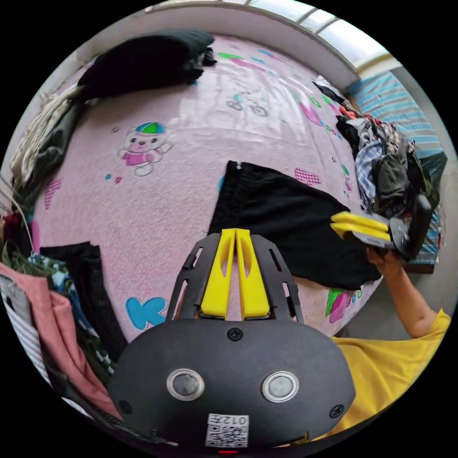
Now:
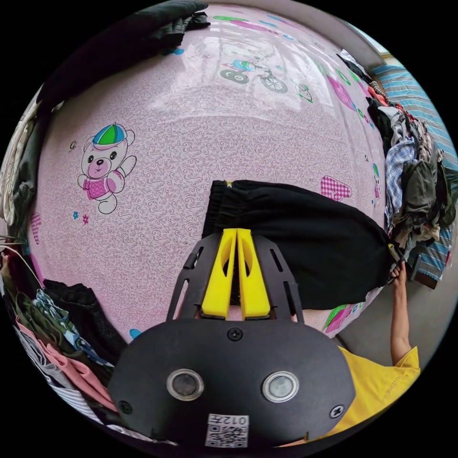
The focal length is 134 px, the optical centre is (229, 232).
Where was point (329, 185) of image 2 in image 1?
[302, 174]
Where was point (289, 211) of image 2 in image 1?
[273, 186]
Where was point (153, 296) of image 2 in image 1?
[165, 248]
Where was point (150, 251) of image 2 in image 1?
[172, 204]
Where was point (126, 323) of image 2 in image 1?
[125, 289]
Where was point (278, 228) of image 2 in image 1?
[267, 198]
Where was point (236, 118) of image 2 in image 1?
[236, 130]
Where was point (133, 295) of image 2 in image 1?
[145, 248]
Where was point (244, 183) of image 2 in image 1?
[242, 166]
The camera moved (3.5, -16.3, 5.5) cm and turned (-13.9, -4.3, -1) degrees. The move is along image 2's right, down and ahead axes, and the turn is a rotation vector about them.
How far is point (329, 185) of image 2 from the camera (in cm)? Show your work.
In image 1: (302, 174)
Lens distortion: too large to triangulate
Depth ≈ 25.7 cm
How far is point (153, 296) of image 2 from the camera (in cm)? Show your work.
In image 1: (165, 248)
Lens distortion: too large to triangulate
Depth ≈ 22.7 cm
